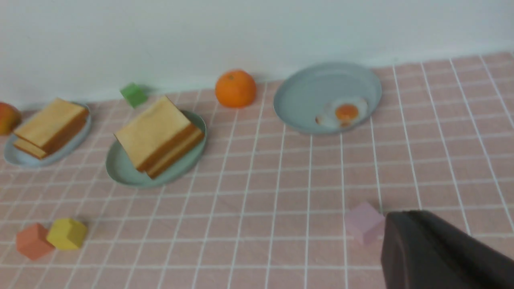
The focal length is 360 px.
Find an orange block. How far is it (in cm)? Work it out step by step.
Location: (34, 247)
Endpoints: (26, 228), (41, 256)
Apparent size = sqrt((41 - 26)^2 + (256 - 228)^2) = 32 px
Actual size ≈ 4.8 cm
Depth = focal length * actual size / apparent size = 360 * 4.8 / 32 = 54.0 cm
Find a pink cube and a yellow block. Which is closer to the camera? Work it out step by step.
Pink cube: at (364, 222), depth ≈ 42.5 cm
Yellow block: at (68, 230), depth ≈ 53.8 cm
Compare the depths: 42.5 < 53.8
Answer: pink cube
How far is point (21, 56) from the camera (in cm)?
77.1
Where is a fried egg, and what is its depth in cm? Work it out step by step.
Location: (345, 110)
Endpoints: (321, 112), (367, 112)
Apparent size = 367 - 321 = 46 px
Actual size ≈ 7.4 cm
Depth = focal length * actual size / apparent size = 360 * 7.4 / 46 = 57.9 cm
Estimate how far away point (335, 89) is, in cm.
65.5
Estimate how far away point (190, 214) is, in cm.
54.6
